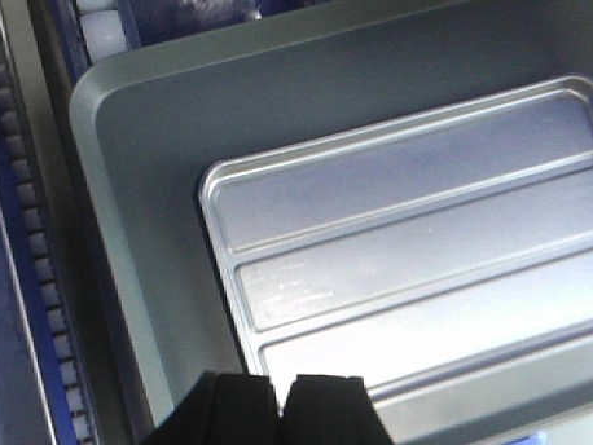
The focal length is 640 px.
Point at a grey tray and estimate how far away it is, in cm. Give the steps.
Position in the image: (405, 252)
Edges: (408, 117), (475, 367)
Size in the image = sqrt((475 - 408)^2 + (367 - 117)^2) = 259 px
Real size: about 13.7 cm
Depth = focal length * real size / size in the image = 640 * 13.7 / 259 = 33.9 cm
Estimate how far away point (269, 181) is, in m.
0.333
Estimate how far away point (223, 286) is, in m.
0.312
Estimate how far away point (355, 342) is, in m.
0.319
